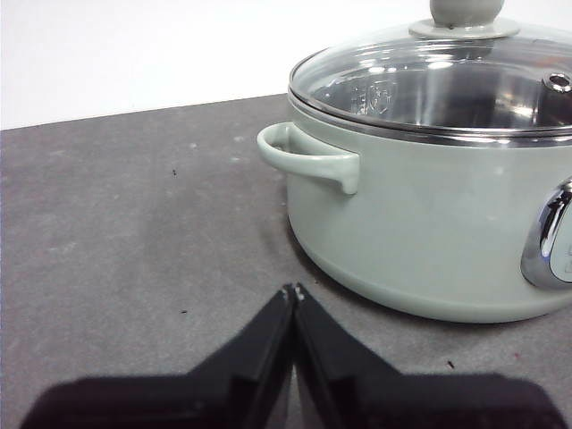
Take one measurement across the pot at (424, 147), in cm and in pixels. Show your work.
True size ≈ 19.4 cm
Edges: (414, 23), (414, 314)
Size in pixels = 314 - 23 = 291 px
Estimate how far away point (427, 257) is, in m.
0.230
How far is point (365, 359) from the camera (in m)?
0.084
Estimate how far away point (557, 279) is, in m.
0.219
